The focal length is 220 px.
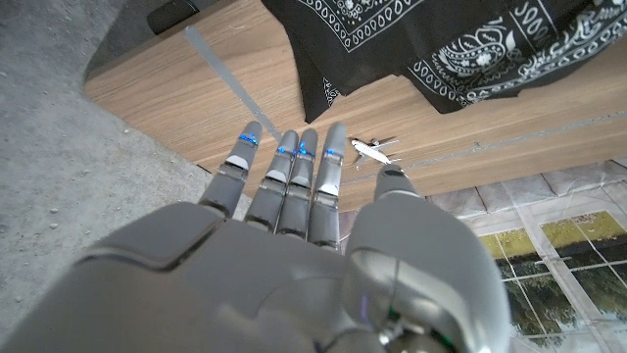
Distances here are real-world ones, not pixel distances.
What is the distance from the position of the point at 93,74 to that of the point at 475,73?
0.49m

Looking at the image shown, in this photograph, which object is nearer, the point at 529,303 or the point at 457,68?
the point at 457,68

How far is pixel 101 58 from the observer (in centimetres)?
33.1

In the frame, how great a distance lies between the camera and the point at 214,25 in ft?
0.86

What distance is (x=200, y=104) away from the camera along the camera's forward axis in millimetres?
359

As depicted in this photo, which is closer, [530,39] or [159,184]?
[530,39]

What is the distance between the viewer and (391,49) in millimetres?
228

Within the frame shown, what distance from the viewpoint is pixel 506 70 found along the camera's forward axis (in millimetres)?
203

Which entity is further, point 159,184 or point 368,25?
point 159,184

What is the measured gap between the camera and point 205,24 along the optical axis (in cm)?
25.9

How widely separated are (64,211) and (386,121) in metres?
0.53

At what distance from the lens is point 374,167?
58.4cm

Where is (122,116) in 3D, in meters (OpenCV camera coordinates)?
(-0.332, -0.107, 0.371)

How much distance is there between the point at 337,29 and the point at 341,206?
0.64 meters

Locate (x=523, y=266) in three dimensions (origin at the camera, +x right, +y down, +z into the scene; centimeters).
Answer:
(59.7, 22.0, 63.3)

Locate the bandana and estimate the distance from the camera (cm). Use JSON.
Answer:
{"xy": [442, 49], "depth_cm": 21.0}

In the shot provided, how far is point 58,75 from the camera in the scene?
0.31 meters

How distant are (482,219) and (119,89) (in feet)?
3.14
